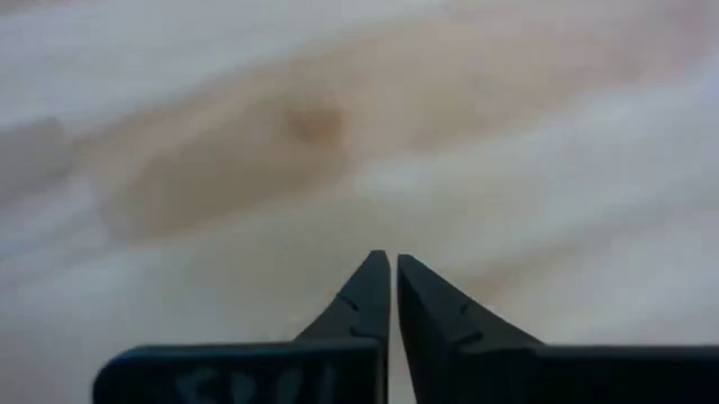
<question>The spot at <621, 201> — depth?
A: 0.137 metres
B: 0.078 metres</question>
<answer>A: 0.137 metres</answer>
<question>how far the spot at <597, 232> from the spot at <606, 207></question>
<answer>0.010 metres</answer>
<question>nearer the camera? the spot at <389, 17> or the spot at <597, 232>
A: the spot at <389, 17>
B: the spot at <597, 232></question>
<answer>A: the spot at <389, 17></answer>
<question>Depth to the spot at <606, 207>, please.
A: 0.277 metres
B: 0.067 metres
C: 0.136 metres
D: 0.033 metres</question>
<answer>C: 0.136 metres</answer>
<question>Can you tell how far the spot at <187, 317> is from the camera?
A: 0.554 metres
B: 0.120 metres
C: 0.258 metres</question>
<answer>B: 0.120 metres</answer>
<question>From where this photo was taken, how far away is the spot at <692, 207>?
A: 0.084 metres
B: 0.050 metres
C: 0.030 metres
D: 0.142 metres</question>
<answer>D: 0.142 metres</answer>
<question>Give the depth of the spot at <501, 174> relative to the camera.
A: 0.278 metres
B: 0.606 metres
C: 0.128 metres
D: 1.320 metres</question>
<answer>C: 0.128 metres</answer>
